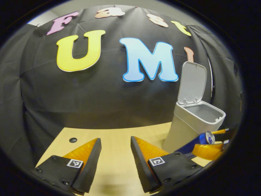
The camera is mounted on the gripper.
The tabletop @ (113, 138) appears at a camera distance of 47.4 centimetres.
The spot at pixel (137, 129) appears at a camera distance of 57.5 centimetres.
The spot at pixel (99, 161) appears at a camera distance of 29.4 centimetres.
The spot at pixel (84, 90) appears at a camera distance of 47.0 centimetres.
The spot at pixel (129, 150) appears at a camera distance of 39.4 centimetres.
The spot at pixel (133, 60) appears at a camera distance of 47.4 centimetres.
